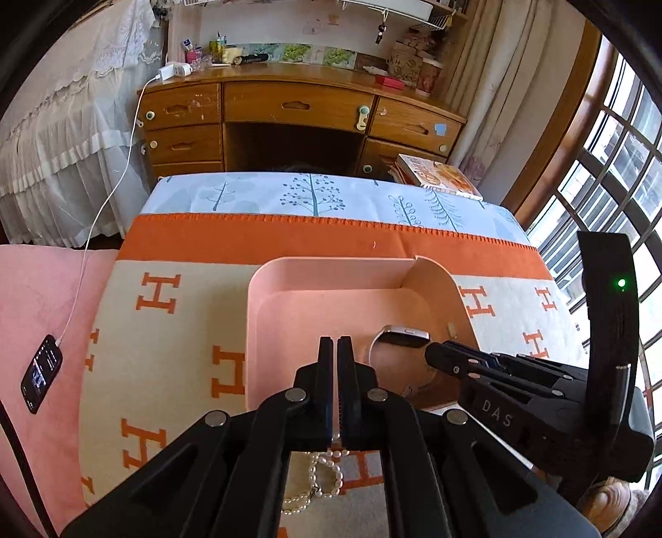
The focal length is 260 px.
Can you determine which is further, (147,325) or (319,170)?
(319,170)

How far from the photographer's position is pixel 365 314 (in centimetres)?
23.2

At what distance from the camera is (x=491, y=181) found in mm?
775

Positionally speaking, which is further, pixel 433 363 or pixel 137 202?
pixel 137 202

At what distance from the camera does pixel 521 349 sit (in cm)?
23.7

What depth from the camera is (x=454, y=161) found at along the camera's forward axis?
2.661ft

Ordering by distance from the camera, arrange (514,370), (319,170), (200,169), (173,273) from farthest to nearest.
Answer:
(319,170) > (200,169) > (173,273) > (514,370)

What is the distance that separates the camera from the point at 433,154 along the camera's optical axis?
31.90 inches

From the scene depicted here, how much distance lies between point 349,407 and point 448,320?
0.173m

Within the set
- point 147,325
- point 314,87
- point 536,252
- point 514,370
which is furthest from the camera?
point 314,87

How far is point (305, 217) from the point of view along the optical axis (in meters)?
0.294

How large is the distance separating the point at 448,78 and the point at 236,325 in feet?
3.814

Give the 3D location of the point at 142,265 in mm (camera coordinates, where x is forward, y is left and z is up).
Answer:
(219, 201, 16)

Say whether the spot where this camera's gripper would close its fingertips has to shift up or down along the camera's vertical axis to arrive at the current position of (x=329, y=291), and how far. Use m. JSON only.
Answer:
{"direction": "up", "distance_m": 0.025}

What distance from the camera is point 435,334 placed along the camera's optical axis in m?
0.227

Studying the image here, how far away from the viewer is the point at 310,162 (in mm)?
1108

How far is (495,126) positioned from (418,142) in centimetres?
31.2

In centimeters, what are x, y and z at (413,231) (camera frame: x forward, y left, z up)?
(31.5, -10.9, 6.4)

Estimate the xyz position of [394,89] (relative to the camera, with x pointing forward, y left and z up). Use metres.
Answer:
(0.701, -0.234, 0.688)

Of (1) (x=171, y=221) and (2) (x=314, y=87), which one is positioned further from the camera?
(2) (x=314, y=87)

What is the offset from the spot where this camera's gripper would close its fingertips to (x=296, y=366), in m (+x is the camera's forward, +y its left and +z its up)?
(0.063, 0.026, -0.033)

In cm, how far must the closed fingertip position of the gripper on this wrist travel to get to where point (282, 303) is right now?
10.2

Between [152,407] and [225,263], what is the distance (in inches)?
6.10

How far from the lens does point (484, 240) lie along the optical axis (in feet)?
1.117

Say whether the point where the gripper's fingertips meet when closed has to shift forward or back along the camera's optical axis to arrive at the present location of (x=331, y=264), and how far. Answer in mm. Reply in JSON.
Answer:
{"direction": "forward", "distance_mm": 81}

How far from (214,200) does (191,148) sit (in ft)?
2.274

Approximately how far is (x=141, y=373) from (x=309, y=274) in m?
0.175
